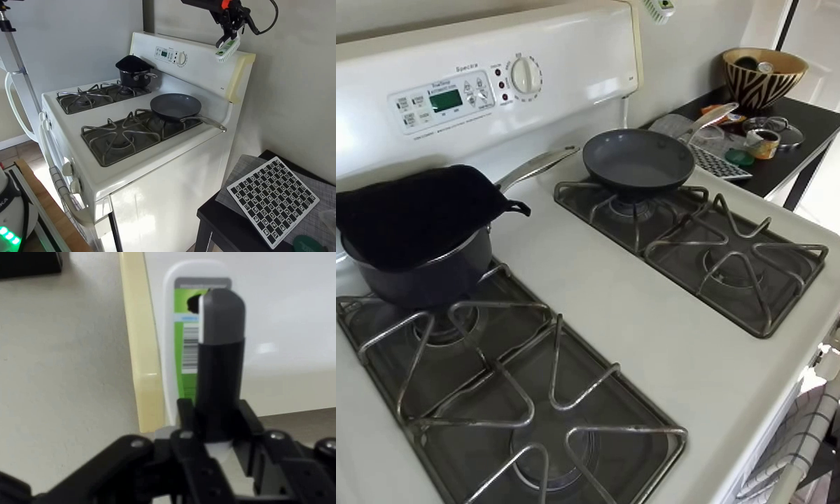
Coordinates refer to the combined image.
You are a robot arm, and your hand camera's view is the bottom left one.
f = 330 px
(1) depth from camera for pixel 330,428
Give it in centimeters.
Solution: around 45.8 centimeters
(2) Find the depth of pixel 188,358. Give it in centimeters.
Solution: around 17.1 centimeters
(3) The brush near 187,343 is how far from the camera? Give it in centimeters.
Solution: around 16.9 centimeters
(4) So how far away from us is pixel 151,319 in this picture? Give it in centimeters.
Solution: around 26.5 centimeters
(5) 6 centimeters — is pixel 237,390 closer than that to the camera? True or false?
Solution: false
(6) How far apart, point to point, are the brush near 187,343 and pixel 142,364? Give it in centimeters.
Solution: around 8.7 centimeters
